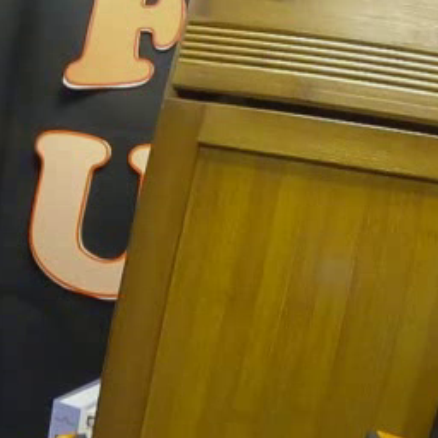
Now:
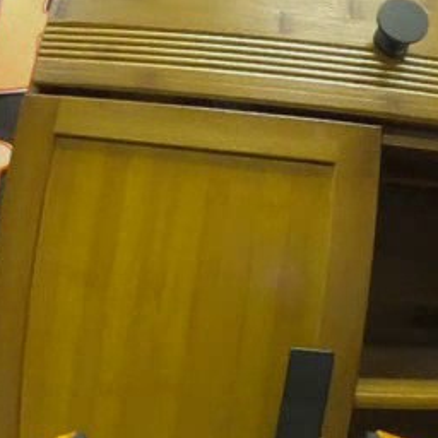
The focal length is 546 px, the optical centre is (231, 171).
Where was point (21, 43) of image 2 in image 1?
[121, 39]
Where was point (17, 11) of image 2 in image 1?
[116, 4]
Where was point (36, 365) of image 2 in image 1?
[165, 384]
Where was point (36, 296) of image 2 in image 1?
[172, 312]
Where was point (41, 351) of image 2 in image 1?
[170, 373]
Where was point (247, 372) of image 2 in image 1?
[389, 400]
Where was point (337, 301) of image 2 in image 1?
out of view
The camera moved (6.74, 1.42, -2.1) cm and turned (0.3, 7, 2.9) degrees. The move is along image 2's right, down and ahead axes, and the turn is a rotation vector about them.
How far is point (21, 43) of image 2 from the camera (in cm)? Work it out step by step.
Match in image 1: (121, 39)
Lens distortion: too large to triangulate
Depth ≈ 113.1 cm
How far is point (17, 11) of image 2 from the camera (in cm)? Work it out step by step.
Match in image 1: (116, 4)
Lens distortion: too large to triangulate
Depth ≈ 114.4 cm
